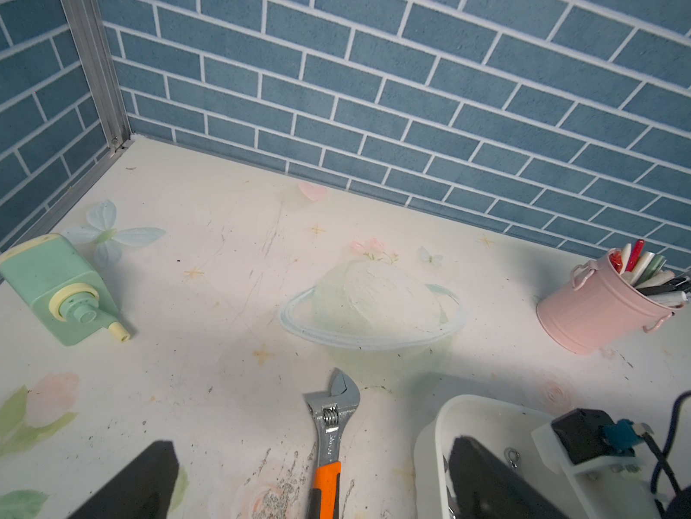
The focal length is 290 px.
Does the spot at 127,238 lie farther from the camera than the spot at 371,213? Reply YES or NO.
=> NO
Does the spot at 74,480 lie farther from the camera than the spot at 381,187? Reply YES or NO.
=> NO
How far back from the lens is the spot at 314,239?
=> 44.9 centimetres
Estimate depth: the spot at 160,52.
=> 44.4 centimetres
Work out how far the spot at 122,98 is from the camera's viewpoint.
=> 48.7 centimetres
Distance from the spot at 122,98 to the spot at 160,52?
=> 11.8 centimetres
